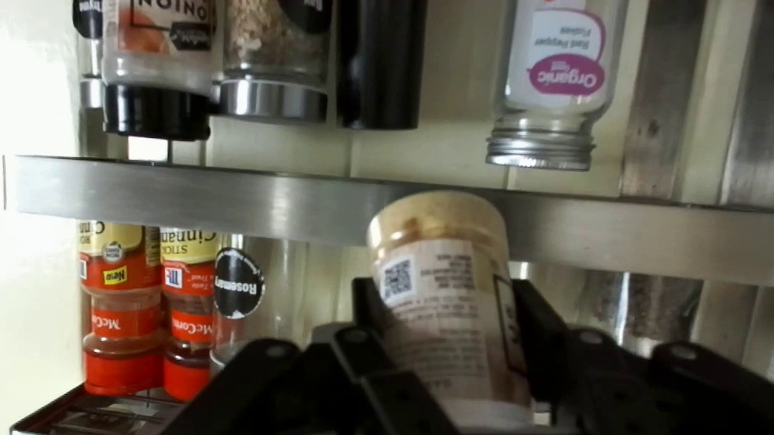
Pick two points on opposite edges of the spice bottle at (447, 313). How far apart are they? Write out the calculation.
Real span: about 3.7 cm
Endpoints: (384, 323), (513, 303)
Span in pixels = sqrt((513 - 384)^2 + (323 - 303)^2) = 131 px
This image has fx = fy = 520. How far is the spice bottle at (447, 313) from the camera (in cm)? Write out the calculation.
Distance = focal length * real span / span in pixels = 520 * 3.7 / 131 = 14.7 cm
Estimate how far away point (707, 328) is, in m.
0.23
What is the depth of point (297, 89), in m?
0.20
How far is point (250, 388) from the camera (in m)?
0.10
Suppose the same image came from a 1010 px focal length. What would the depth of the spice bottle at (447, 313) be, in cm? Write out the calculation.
Distance = focal length * real span / span in pixels = 1010 * 3.7 / 131 = 28.5 cm
